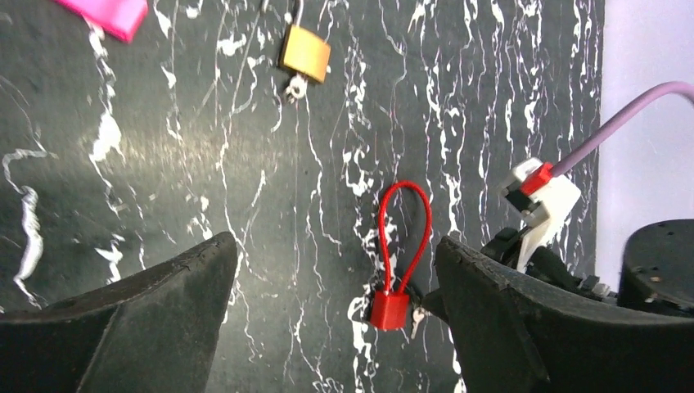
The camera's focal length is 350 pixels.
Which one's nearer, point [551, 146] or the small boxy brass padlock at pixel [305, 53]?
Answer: The small boxy brass padlock at pixel [305, 53].
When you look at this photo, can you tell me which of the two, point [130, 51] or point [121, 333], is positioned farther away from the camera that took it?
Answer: Point [130, 51].
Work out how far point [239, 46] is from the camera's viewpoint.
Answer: 25.0 cm.
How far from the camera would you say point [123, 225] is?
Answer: 21.4 cm.
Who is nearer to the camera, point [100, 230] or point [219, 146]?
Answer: Point [100, 230].
